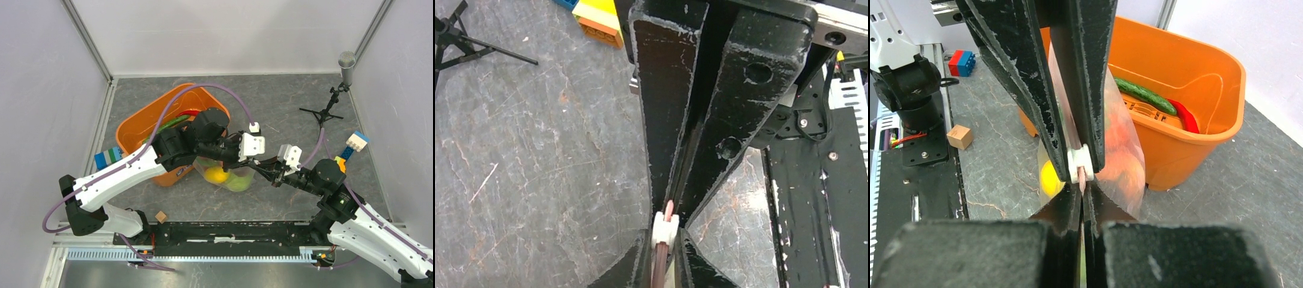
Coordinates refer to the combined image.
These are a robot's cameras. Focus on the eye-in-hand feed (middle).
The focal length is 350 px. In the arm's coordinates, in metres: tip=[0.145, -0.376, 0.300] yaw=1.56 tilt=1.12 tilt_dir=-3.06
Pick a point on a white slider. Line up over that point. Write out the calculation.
White slider: pixel (666, 229)
Going straight down, the gripper lands at: (707, 257)
Error right in the image ≈ 0.004 m
Error up in the image ≈ 0.002 m
Image right, in the arm's axes = (cos(yaw), sin(yaw)) = (cos(1.56), sin(1.56)) = (0.011, 1.000)
Image up, in the arm's axes = (-sin(yaw), cos(yaw)) = (-1.000, 0.011)
Move = error right × image right + error up × image up = 0.004 × (0.011, 1.000) + 0.002 × (-1.000, 0.011) = (-0.002, 0.004) m
New position = tip + move = (0.145, -0.376) + (-0.002, 0.004) = (0.143, -0.372) m
Distance to move = √((-0.002)² + 0.004²) = 0.004 m
Lined up before the move (within 0.02 m)? 0.004 < 0.02, so yes
